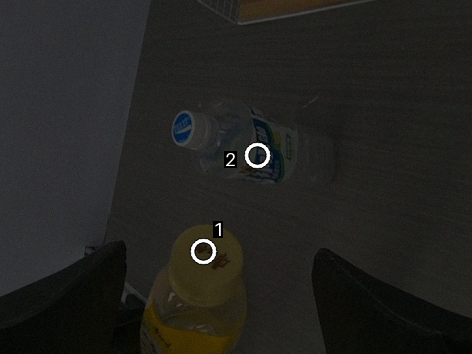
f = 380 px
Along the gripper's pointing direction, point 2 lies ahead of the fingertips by 164 mm.
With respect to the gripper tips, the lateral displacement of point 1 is 5 mm left.
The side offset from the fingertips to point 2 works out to 31 mm right.
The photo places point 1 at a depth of 149 mm.
